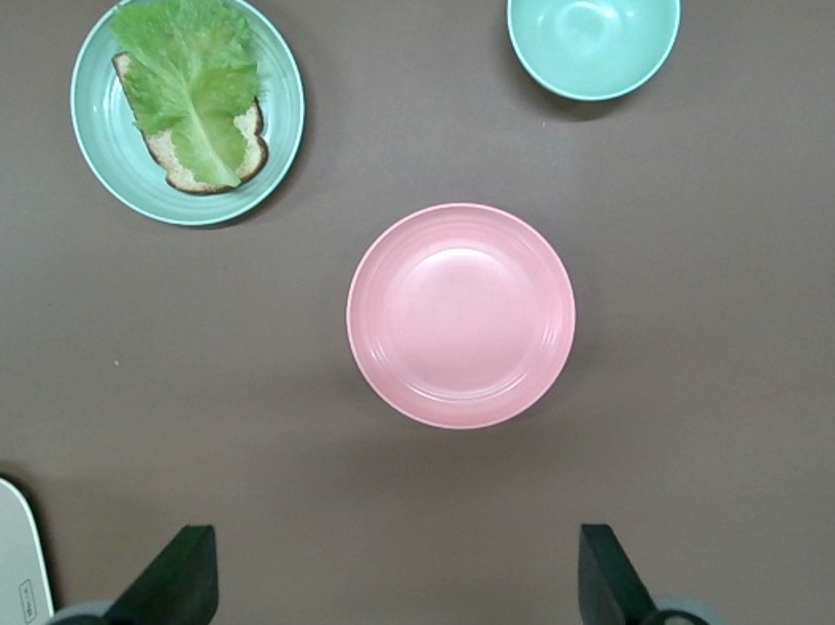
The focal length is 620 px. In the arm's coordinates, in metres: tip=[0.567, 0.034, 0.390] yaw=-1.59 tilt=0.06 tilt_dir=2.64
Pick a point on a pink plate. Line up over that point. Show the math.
Pink plate: at (459, 316)
Spot straight below the gripper: (439, 313)
Gap right in the picture ~ 0.018 m
Gap up in the picture ~ -0.003 m
Picture right, in the arm's axes = (cos(yaw), sin(yaw)) = (cos(-1.59), sin(-1.59)) = (-0.019, -1.000)
Picture up, in the arm's axes = (-sin(yaw), cos(yaw)) = (1.000, -0.019)
Move = gap right * picture right + gap up * picture up = 0.018 * (-0.019, -1.000) + (-0.003) * (1.000, -0.019) = (-0.003, -0.018) m
Goal = tip + move = (0.567, 0.034) + (-0.003, -0.018) = (0.564, 0.016) m
Distance to move = sqrt((-0.003)**2 + (-0.018)**2) = 0.018 m
Already lined up (within 0.02 m)? 0.018 < 0.02, so yes
